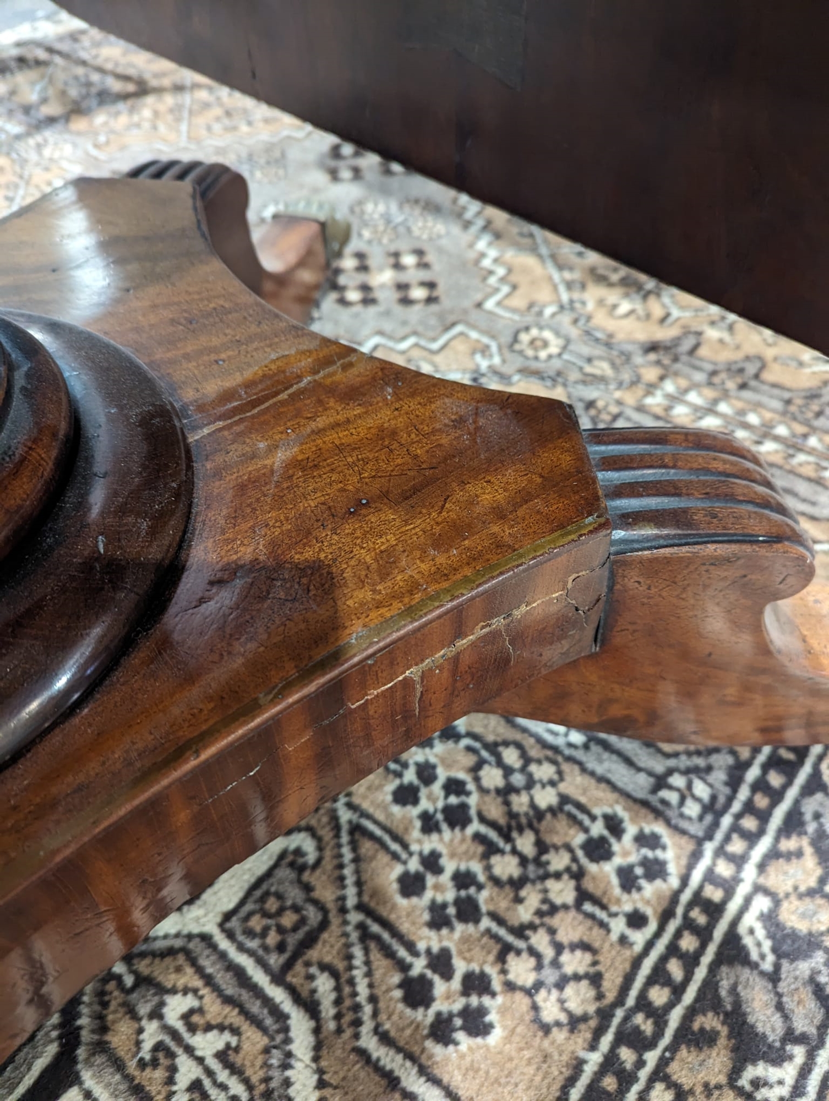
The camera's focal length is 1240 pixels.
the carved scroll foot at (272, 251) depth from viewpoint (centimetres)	101.0
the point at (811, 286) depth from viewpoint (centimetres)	93.1
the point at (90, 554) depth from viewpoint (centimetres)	54.0
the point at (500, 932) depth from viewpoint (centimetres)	68.7
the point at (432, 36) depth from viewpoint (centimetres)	102.5
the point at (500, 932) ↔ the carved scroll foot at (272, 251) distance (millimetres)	583
